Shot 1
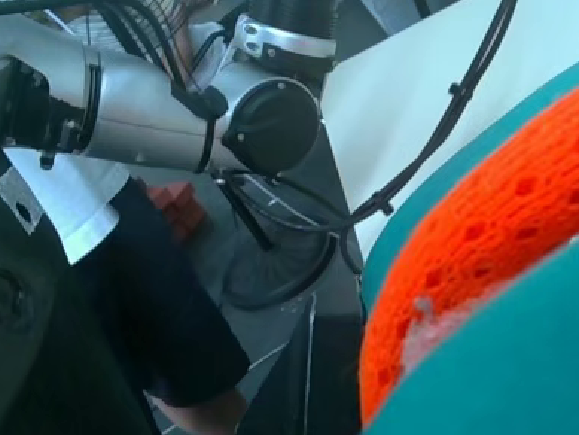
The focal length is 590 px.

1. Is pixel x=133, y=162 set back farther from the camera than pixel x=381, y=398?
yes
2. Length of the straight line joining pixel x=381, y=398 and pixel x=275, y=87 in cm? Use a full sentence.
The real-world distance between pixel x=381, y=398 and pixel x=275, y=87 is approximately 31.2 cm.
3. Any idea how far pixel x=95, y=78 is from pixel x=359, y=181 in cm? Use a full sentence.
The actual distance between pixel x=95, y=78 and pixel x=359, y=181 is close to 24.8 cm.
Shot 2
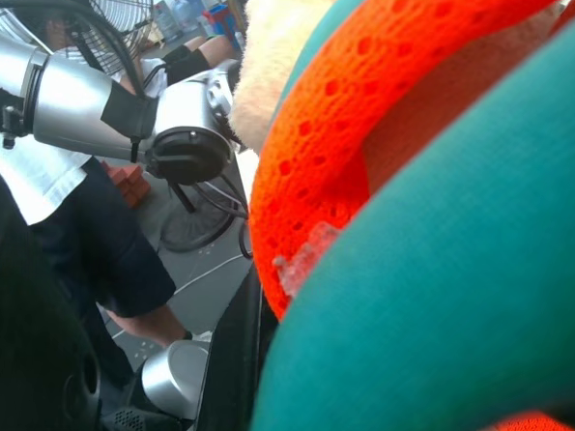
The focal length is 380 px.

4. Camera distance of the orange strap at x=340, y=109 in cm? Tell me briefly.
The orange strap at x=340, y=109 sits 5.7 cm from the camera.
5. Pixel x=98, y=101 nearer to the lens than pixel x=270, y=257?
no
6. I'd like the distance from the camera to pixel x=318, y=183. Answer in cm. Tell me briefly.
Along the camera's viewing axis, pixel x=318, y=183 is 6.1 cm out.
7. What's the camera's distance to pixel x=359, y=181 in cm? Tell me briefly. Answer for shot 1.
The camera is separated from pixel x=359, y=181 by 51.2 cm.
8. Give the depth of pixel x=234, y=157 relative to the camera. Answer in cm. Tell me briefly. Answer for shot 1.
Along the camera's viewing axis, pixel x=234, y=157 is 37.3 cm out.
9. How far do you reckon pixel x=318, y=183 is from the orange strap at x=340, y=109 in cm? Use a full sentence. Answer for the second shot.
In the real scene, pixel x=318, y=183 and the orange strap at x=340, y=109 are separated by 1.2 cm, point to point.
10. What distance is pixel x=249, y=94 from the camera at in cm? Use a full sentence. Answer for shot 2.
Relative to the camera, pixel x=249, y=94 sits at a depth of 7.8 cm.
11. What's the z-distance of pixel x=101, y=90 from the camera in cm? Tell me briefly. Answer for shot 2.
The camera's distance to pixel x=101, y=90 comes out to 28.1 cm.
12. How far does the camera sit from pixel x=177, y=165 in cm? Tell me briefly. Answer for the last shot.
The distance from the camera to pixel x=177, y=165 is 28.6 cm.
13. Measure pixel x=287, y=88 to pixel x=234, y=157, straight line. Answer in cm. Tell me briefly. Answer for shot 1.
Pixel x=287, y=88 and pixel x=234, y=157 sit about 5.3 cm from each other.
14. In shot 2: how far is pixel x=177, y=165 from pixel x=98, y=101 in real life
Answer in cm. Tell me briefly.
From pixel x=98, y=101 to pixel x=177, y=165 it is 7.4 cm.
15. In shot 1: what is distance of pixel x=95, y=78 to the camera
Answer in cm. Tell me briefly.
Along the camera's viewing axis, pixel x=95, y=78 is 33.2 cm out.
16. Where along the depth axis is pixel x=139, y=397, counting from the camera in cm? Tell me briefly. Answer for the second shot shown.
From the lens, pixel x=139, y=397 is about 39.2 cm away.
